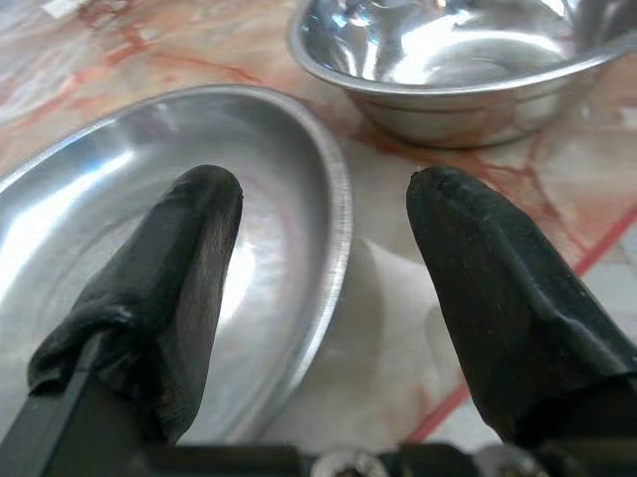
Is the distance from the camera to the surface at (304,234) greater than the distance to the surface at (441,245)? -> Yes.
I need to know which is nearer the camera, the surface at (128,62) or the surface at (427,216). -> In the comparison between the surface at (128,62) and the surface at (427,216), the closer to the camera is the surface at (427,216).
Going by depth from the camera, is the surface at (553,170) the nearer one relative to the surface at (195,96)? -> Yes.
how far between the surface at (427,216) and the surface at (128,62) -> Taking depth into account, the surface at (427,216) and the surface at (128,62) are 13.2 inches apart.
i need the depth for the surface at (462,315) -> In this image, the depth of the surface at (462,315) is roughly 2.8 inches.
